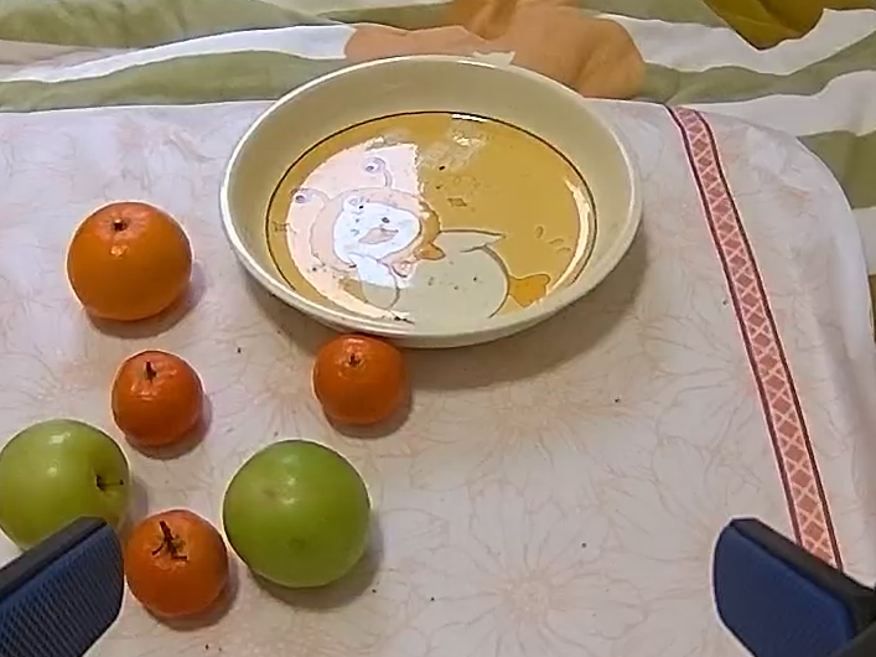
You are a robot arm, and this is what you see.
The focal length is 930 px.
> Say the green apple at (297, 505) is blown leftward. Does it drift toward the edge or the middle of the image? Return JSON.
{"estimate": "the edge"}
> Which vertical edge of the frame is not the closest one to the green apple, left or right? Return JSON.
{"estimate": "right"}
